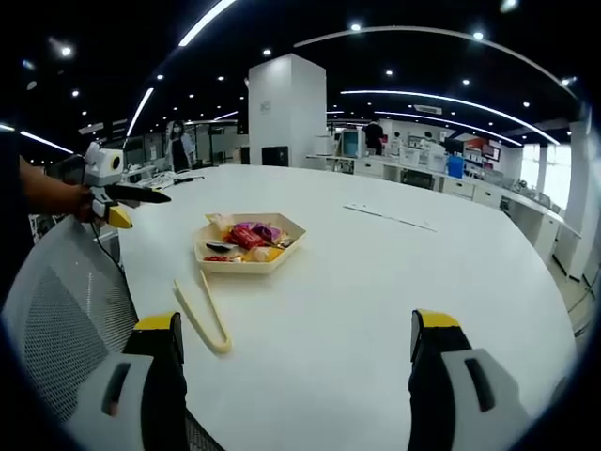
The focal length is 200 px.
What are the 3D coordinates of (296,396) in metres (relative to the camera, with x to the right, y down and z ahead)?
(-0.001, 0.151, 0.130)

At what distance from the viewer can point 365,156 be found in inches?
101.44

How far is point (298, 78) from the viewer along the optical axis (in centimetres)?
254.0

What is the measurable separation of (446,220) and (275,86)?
128.47 inches

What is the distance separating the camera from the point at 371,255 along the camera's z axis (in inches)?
13.70

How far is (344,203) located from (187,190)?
0.759 meters

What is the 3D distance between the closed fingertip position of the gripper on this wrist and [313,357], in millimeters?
88

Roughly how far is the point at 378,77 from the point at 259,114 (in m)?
2.946

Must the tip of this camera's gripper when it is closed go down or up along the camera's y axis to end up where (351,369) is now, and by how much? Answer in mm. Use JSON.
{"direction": "down", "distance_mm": 84}

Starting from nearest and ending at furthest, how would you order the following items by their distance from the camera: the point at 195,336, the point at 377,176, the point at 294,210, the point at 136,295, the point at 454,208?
the point at 195,336, the point at 136,295, the point at 294,210, the point at 454,208, the point at 377,176

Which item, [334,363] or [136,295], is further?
[136,295]

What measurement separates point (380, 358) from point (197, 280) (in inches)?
10.86

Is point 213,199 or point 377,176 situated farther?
point 377,176

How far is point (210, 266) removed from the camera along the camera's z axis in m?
0.277

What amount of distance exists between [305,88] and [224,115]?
3483mm

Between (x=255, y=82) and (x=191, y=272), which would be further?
(x=255, y=82)

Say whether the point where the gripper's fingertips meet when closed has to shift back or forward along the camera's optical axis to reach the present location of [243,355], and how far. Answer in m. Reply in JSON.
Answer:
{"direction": "forward", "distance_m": 0.042}

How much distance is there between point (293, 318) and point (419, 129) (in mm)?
7098

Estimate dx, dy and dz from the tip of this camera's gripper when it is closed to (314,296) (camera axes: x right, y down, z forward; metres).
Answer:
(0.011, 0.037, 0.129)

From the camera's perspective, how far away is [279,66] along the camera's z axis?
2.451 m

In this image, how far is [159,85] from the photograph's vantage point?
260.4 centimetres

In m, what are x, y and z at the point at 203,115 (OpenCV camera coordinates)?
(-2.950, -3.547, 4.976)

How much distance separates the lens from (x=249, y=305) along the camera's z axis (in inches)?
9.38

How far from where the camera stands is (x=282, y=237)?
379mm

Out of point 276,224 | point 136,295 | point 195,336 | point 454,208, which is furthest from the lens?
point 454,208

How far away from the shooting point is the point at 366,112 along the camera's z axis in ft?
16.973

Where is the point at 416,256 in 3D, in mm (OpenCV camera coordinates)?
(233, 55, 335)
